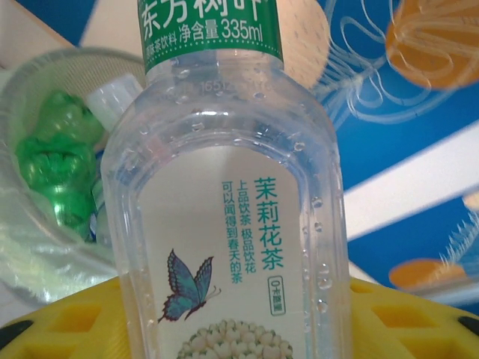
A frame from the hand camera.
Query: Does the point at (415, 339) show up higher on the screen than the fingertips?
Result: No.
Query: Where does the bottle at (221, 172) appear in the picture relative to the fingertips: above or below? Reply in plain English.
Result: The bottle at (221, 172) appears above the fingertips in the picture.
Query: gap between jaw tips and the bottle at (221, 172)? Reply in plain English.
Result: The Euclidean distance from the gripper fingertips to the bottle at (221, 172) is 50 mm.
